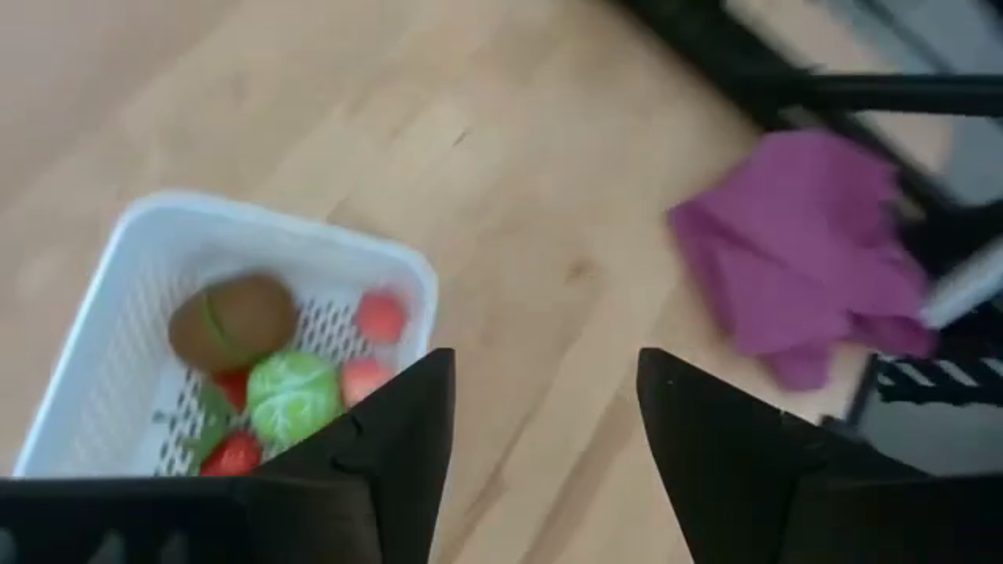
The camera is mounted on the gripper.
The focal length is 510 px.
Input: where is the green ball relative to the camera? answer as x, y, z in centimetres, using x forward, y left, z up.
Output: (26.5, 11.1, -5.8)
